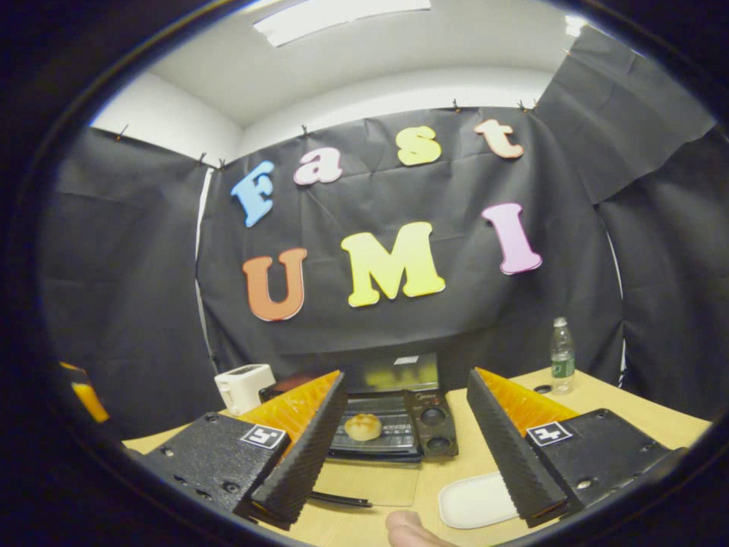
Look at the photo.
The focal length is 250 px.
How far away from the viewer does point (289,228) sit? 998 mm
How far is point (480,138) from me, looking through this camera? 869 mm
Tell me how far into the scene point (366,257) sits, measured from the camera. 916 mm
